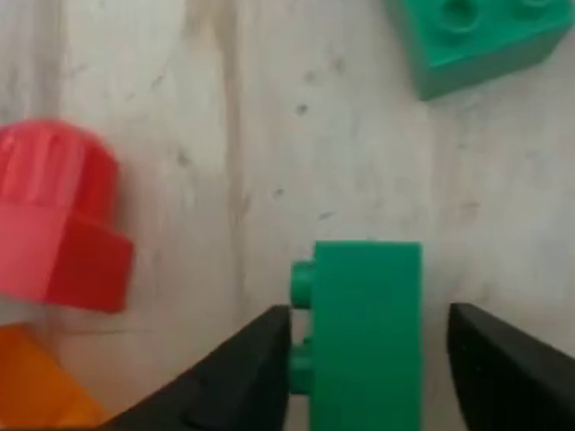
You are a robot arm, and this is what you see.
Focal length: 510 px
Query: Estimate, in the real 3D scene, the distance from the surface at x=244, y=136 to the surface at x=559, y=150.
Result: 7.5 centimeters
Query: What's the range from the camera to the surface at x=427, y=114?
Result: 12.1 centimeters
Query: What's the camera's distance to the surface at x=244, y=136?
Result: 12.8 centimeters
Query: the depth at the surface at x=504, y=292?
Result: 11.2 centimeters
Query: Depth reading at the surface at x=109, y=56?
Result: 13.7 centimeters
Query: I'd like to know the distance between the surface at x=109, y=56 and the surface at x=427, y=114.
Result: 8.3 centimeters
